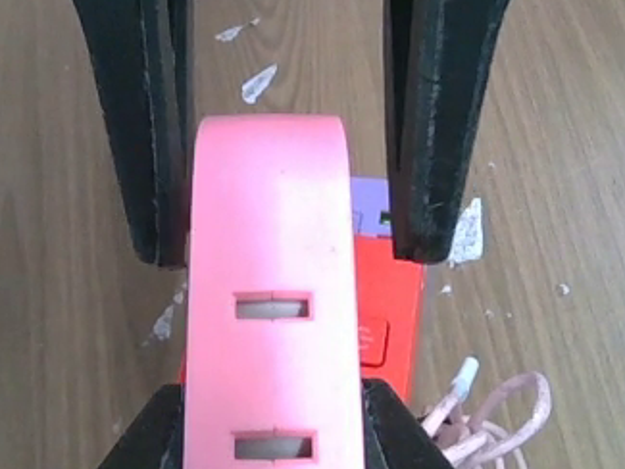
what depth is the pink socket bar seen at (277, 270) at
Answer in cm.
7.6 cm
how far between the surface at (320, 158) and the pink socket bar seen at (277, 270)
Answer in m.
0.014 m
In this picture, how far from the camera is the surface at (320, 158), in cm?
8.2 cm
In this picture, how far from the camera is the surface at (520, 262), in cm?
29.2 cm
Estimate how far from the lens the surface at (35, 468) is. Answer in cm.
29.3 cm
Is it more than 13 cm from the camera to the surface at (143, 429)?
no
